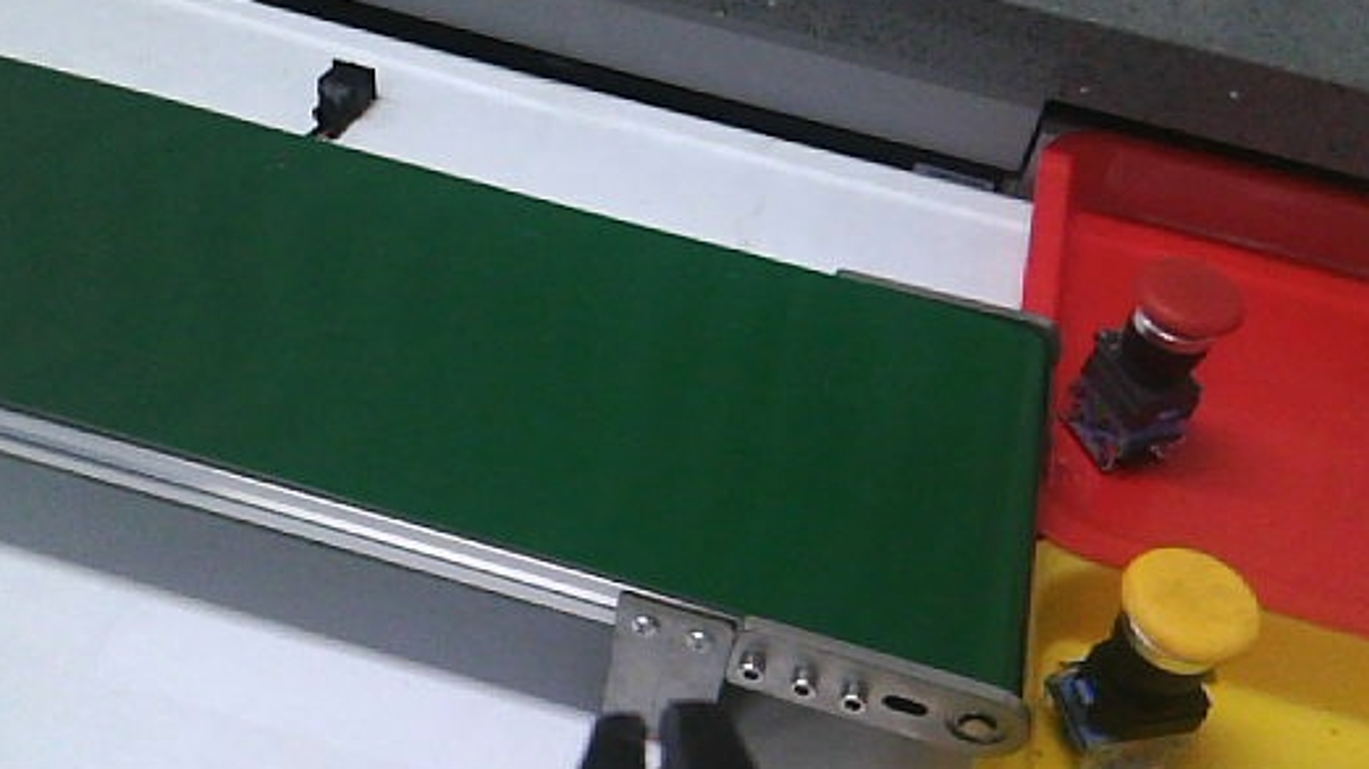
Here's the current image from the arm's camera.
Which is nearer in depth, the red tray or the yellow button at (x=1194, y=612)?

yellow button

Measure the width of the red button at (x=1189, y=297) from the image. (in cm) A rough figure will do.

4

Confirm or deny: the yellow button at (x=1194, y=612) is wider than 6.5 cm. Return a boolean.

False

